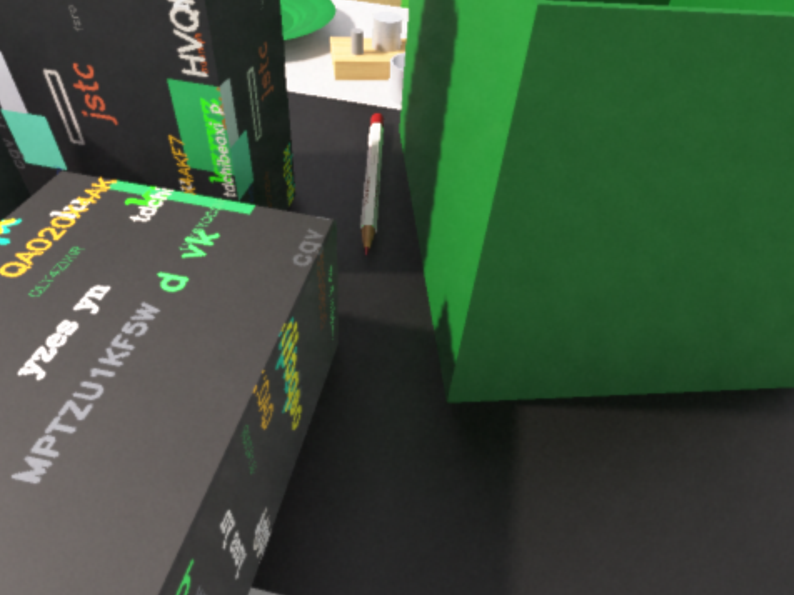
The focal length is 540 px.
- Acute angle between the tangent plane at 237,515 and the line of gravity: 0°
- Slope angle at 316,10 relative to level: 15°
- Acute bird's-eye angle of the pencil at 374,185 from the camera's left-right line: 89°
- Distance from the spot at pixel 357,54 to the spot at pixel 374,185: 14.5 cm
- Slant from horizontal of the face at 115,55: 90°
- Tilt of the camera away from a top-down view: 43°
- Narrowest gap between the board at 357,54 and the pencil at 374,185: 6.1 cm
